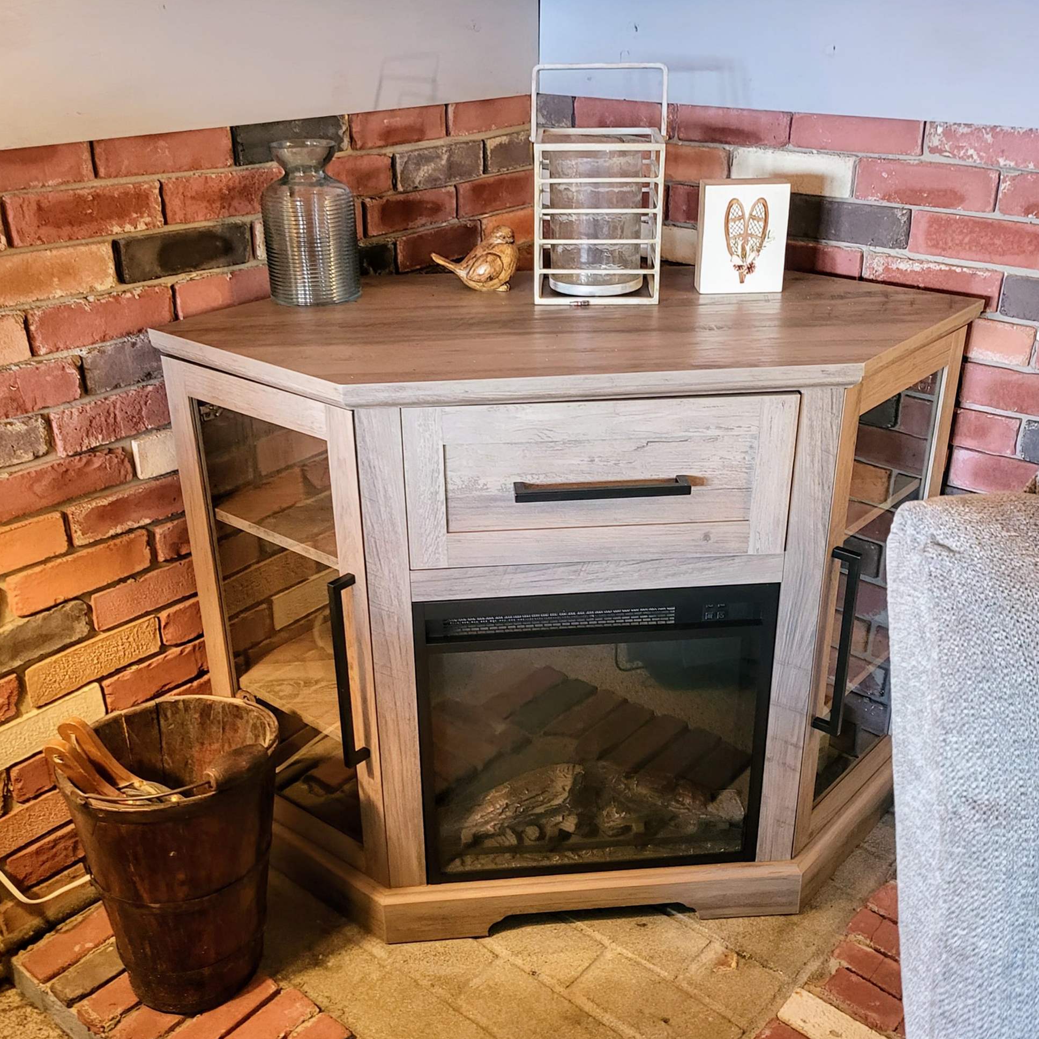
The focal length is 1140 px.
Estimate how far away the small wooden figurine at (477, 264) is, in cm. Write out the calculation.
Endpoints: (431, 258), (518, 258)
Actual span ≈ 12.1 cm
Span in the image = 518 - 431 = 87 px
Depth = focal length × actual span / span in the image = 1140 × 12.1 / 87 = 158.6 cm
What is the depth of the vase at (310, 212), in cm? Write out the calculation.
Endpoints: (303, 138), (315, 305)
Actual span ≈ 22.6 cm
Span in the image = √((315 - 303)² + (305 - 138)²) = 167 px
Depth = focal length × actual span / span in the image = 1140 × 22.6 / 167 = 154.3 cm
